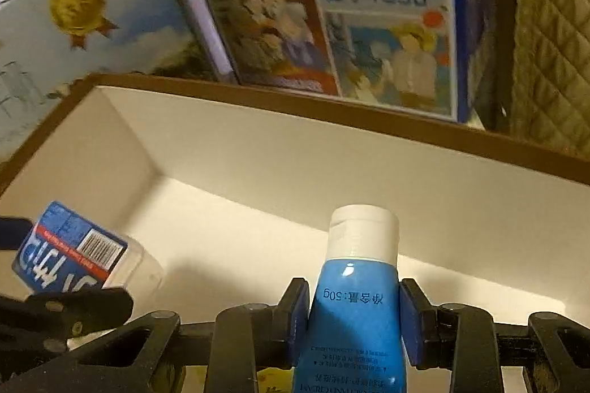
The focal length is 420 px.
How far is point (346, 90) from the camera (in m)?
0.34
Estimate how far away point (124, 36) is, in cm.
26.9
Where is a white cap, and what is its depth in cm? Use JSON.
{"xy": [361, 230], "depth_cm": 14.1}
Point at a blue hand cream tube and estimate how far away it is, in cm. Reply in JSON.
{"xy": [352, 355], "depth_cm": 11.4}
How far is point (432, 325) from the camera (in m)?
0.10
